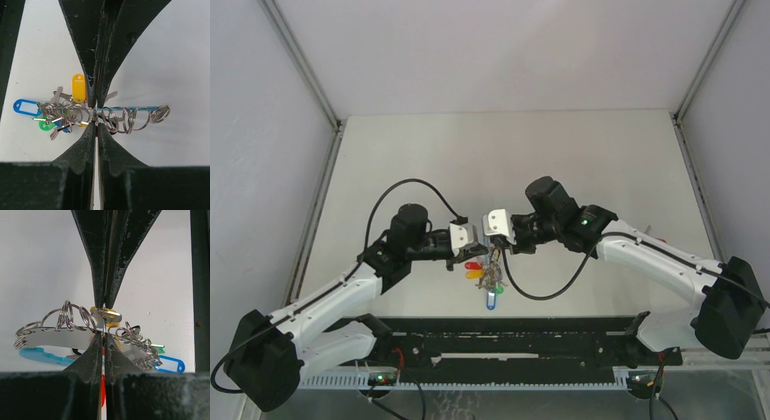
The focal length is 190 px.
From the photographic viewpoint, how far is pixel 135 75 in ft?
1.152

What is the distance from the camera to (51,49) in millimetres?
313

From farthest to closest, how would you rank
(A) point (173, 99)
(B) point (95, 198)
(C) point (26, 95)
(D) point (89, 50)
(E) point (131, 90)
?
(A) point (173, 99), (E) point (131, 90), (C) point (26, 95), (D) point (89, 50), (B) point (95, 198)

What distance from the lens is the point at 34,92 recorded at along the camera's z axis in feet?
0.983

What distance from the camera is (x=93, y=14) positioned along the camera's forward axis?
93 millimetres

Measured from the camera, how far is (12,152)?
28.4 centimetres

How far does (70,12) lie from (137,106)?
269mm

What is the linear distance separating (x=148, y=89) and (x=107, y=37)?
0.259 metres

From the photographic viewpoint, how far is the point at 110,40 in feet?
0.358

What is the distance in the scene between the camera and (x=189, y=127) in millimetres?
372

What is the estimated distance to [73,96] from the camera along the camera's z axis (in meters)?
0.311

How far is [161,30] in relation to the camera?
14.75 inches

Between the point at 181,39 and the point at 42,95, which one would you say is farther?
the point at 181,39

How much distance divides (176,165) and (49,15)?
35.0 cm

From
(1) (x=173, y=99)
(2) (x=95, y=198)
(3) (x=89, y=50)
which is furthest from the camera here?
(1) (x=173, y=99)

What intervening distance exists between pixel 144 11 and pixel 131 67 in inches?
10.29

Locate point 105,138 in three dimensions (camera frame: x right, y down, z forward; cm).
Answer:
(0.0, 1.9, 10.7)

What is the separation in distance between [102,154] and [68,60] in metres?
0.259

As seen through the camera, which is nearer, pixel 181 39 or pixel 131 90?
pixel 131 90

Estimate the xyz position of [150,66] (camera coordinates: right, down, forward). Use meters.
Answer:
(0.086, -0.073, 0.362)

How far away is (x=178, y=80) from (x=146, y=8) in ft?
1.020

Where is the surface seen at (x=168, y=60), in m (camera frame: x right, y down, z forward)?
(0.123, -0.086, 0.373)
